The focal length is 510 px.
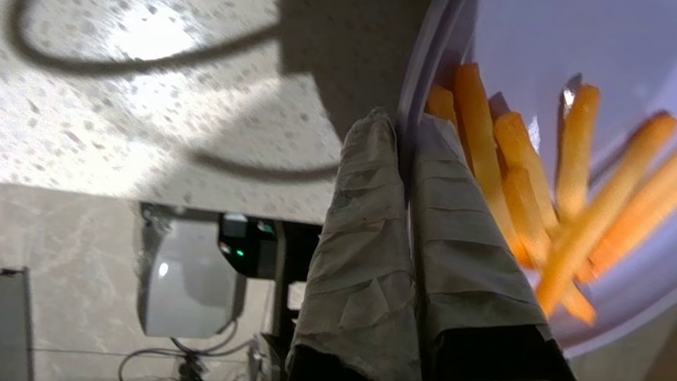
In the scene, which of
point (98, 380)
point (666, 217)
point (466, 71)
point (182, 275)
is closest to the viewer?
point (466, 71)

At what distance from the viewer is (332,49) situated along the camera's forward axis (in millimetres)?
177

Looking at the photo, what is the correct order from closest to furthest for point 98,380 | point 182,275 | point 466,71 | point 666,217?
point 466,71 → point 666,217 → point 182,275 → point 98,380

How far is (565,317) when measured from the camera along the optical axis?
193 millimetres

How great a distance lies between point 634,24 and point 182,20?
0.496ft

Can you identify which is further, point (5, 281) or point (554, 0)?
point (5, 281)

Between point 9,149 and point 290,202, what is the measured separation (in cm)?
10.2

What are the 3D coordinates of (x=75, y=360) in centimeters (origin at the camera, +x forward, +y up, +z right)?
(131.7, -42.5, -65.9)

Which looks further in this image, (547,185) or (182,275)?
(182,275)

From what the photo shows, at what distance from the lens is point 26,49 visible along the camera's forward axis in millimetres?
166

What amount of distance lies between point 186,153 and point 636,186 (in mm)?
170

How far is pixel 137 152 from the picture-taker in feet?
0.609

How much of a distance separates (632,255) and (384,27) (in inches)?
5.37

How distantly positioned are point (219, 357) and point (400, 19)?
130.1 centimetres

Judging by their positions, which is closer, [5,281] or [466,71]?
[466,71]

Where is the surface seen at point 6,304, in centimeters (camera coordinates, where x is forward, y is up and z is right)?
(114.7, -24.8, -72.6)

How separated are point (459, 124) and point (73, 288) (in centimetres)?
127.2

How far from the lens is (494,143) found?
15.9 cm

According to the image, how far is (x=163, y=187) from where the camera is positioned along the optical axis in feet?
0.635

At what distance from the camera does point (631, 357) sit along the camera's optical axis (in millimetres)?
1396

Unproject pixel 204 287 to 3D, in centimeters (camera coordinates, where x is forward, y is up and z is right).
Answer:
(93.9, -17.4, -24.0)

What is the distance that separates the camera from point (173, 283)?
929 millimetres

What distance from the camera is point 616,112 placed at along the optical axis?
0.182 meters
